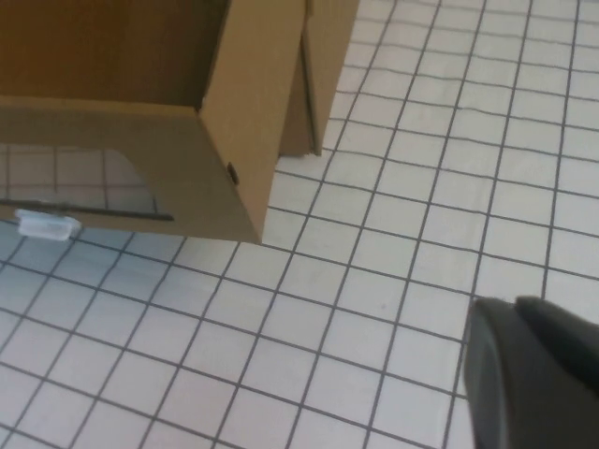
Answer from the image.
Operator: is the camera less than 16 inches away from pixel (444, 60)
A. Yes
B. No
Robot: B
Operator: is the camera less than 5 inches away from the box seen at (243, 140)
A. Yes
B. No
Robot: B
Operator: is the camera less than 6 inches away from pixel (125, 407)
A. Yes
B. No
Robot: B
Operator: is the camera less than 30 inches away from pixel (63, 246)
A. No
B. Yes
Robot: B
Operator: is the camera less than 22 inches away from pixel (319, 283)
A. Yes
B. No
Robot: A
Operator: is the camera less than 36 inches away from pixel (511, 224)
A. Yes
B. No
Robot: A
